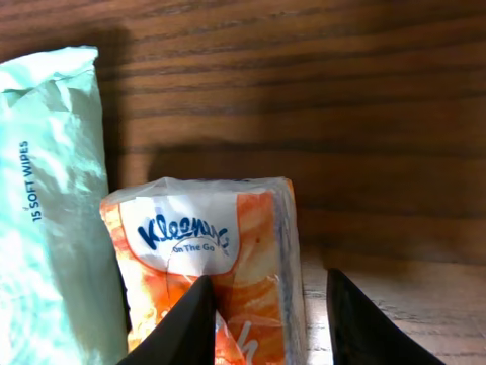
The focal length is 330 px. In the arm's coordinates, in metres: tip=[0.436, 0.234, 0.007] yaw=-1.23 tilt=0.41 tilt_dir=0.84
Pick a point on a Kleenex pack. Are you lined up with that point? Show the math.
Kleenex pack: pixel (206, 243)
Spot straight below the gripper: (261, 301)
Offset right in the picture: about -0.012 m
Offset up in the picture: about 0.019 m
Picture right, in the arm's axes = (cos(yaw), sin(yaw)) = (cos(-1.23), sin(-1.23)) = (0.334, -0.942)
Picture up, in the arm's axes = (-sin(yaw), cos(yaw)) = (0.942, 0.334)
Move = offset right * picture right + offset up * picture up = -0.012 * (0.334, -0.942) + 0.019 * (0.942, 0.334) = (0.014, 0.018) m
Target = tip + move = (0.436, 0.234) + (0.014, 0.018) = (0.450, 0.252) m
Length of the move = sqrt(0.014^2 + 0.018^2) = 0.023 m
Lined up (within 0.02 m)? 0.023 >= 0.02, so no
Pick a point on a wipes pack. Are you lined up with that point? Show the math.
Wipes pack: pixel (23, 183)
Spot straight below the gripper: (261, 301)
Offset right in the picture: about -0.060 m
Offset up in the picture: about 0.035 m
Picture right, in the arm's axes = (cos(yaw), sin(yaw)) = (cos(-1.23), sin(-1.23)) = (0.334, -0.942)
Picture up, in the arm's axes = (-sin(yaw), cos(yaw)) = (0.942, 0.334)
Move = offset right * picture right + offset up * picture up = -0.060 * (0.334, -0.942) + 0.035 * (0.942, 0.334) = (0.013, 0.068) m
Target = tip + move = (0.436, 0.234) + (0.013, 0.068) = (0.449, 0.302) m
Length of the move = sqrt(0.013^2 + 0.068^2) = 0.069 m
Lined up (within 0.02 m)? 0.069 >= 0.02, so no
